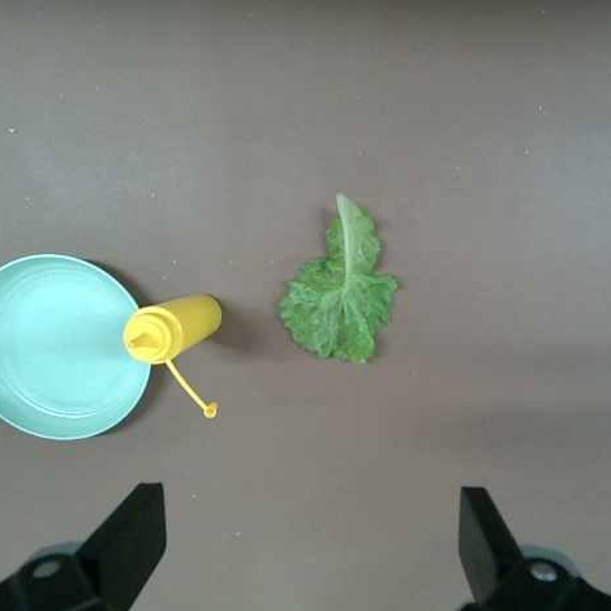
Input: Of the yellow squeeze bottle at pixel [166, 328] or the lettuce leaf, which one would someone be wrong to call the one on the right in this photo?
Output: the yellow squeeze bottle
Input: When listing objects in order starting from the image's right edge, does the yellow squeeze bottle at pixel [166, 328] come after or before the gripper?
Output: after
